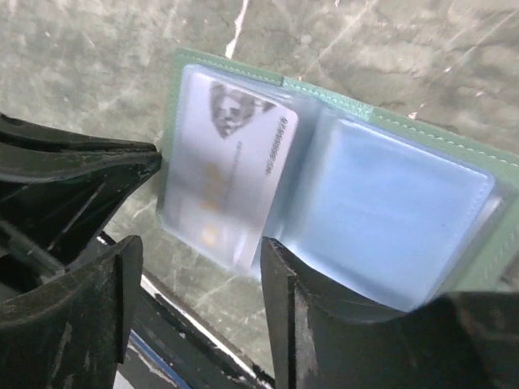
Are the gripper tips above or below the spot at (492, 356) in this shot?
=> In the shot, the gripper tips are above the spot at (492, 356).
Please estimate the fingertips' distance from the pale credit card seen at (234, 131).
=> Something like 5.4 centimeters.
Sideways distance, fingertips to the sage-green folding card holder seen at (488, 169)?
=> Around 10.0 centimeters right.
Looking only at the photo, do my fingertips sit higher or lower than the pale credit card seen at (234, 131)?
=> In the photo, the fingertips appear lower than the pale credit card seen at (234, 131).
